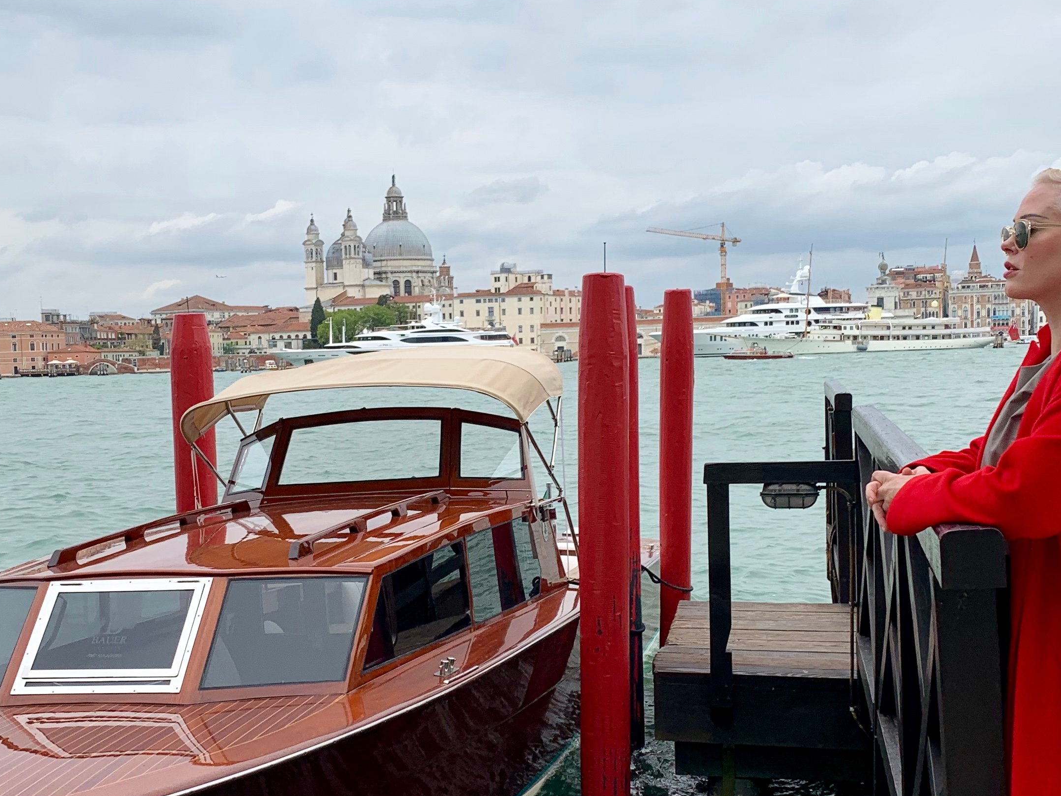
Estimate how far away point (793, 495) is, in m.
7.082
